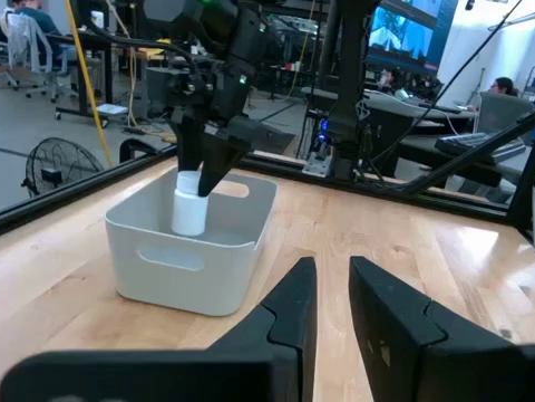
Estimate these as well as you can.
In a selfie-style mirrored version of this photo, is the white bottle cap seen at (187,178) on the left side? Return JSON.

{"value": "no"}

To keep clear of the white bottle cap seen at (187,178), which way should the gripper head, right or left, from the camera's view? Return JSON.

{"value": "right"}

